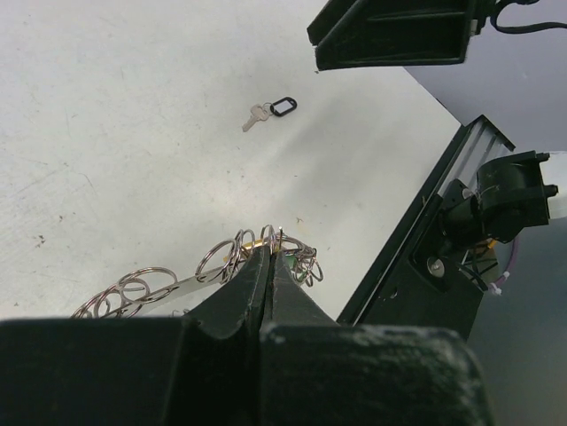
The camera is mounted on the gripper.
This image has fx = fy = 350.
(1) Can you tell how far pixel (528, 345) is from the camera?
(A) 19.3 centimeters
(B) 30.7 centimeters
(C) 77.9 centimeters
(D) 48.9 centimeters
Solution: D
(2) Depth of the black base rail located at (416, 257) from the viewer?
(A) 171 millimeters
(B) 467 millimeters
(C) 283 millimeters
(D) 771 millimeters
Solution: B
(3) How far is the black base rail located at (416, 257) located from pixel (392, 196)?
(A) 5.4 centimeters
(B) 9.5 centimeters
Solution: B
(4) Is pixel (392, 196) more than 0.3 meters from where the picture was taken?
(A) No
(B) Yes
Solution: B
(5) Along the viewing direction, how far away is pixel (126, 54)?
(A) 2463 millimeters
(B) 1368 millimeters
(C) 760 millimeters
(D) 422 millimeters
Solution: D
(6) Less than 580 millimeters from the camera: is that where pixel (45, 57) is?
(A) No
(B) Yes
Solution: B
